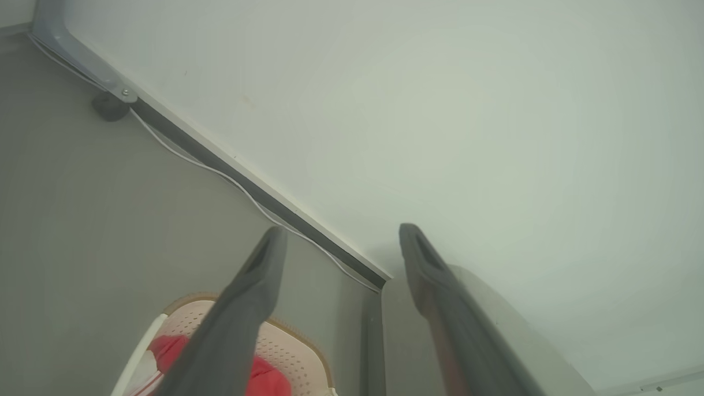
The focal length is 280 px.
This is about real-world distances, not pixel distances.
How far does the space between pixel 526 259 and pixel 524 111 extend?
49.0cm

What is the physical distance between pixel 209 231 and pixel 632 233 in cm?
110.3

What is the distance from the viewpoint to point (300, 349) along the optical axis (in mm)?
464

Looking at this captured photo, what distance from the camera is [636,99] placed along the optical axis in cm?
55.1

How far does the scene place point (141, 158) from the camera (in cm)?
60.0

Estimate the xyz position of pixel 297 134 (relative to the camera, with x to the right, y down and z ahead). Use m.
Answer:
(-0.126, -0.149, 0.669)

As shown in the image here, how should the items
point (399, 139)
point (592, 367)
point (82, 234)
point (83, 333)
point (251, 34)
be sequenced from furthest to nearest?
point (592, 367)
point (399, 139)
point (251, 34)
point (82, 234)
point (83, 333)

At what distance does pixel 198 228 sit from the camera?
0.609 meters

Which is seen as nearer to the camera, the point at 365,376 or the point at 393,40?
the point at 393,40

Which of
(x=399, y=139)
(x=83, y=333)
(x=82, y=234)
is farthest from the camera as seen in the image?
(x=399, y=139)

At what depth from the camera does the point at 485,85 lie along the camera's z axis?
1.869 feet

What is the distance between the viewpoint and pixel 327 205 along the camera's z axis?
2.618 ft

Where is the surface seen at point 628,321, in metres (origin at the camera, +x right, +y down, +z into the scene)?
(1.057, 0.473, 1.007)

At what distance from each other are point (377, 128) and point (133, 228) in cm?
52.9

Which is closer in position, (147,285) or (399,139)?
(147,285)

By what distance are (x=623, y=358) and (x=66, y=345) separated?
1897mm

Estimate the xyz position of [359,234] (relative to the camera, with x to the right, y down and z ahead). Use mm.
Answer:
(25, 111, 859)

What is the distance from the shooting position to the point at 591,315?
1.005 m

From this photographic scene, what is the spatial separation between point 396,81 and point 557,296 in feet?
3.047

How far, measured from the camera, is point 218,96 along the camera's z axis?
0.625 m

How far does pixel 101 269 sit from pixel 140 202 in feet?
0.502

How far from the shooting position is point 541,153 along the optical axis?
645mm

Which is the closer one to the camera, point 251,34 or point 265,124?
point 251,34
